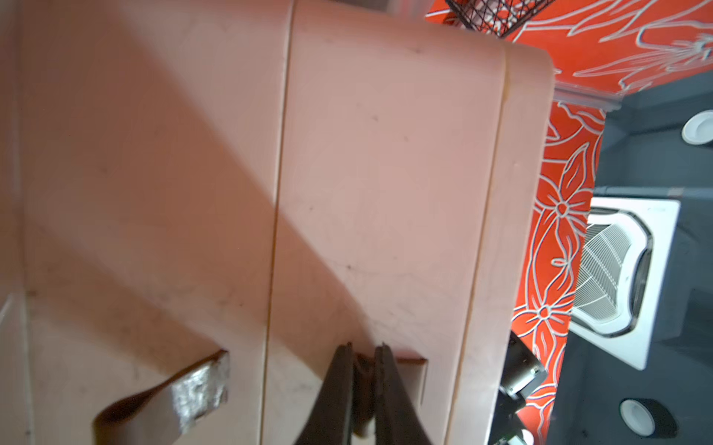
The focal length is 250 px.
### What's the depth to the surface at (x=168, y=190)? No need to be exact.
Roughly 8 centimeters

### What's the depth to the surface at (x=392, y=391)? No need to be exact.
Roughly 7 centimeters

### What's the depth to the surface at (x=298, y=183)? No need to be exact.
Roughly 8 centimeters

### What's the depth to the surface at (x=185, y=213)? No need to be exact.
Roughly 8 centimeters

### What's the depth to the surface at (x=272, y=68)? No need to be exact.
Roughly 8 centimeters

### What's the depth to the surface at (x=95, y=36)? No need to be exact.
Roughly 7 centimeters

